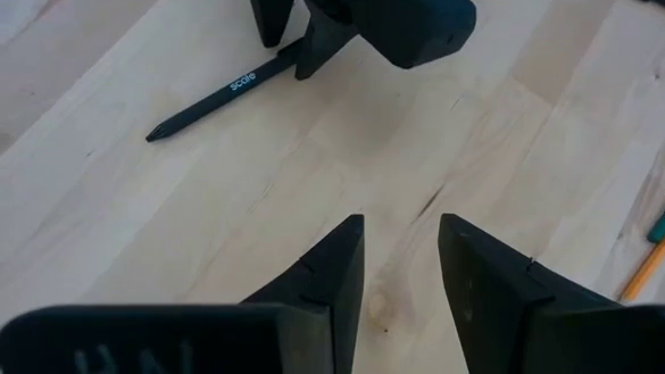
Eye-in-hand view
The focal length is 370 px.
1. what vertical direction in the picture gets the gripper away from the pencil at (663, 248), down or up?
up
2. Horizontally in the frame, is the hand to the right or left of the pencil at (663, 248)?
left
